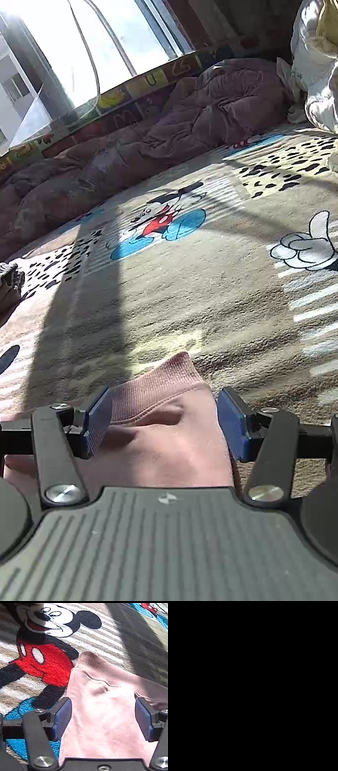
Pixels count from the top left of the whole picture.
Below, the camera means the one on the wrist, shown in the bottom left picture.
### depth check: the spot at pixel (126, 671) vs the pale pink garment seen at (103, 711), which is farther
The spot at pixel (126, 671)

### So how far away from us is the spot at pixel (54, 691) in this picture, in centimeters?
23.3 centimeters

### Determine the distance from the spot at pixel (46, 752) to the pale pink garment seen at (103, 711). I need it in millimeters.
171 millimeters

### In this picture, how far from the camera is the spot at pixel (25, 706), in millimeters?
203 millimeters

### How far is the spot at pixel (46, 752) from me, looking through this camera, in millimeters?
72 millimeters

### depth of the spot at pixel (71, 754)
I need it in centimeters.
17.9 centimeters

